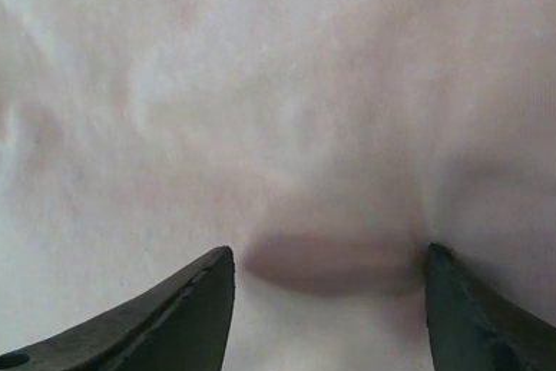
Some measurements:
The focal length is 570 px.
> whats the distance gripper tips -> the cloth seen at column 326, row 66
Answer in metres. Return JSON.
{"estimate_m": 0.051}
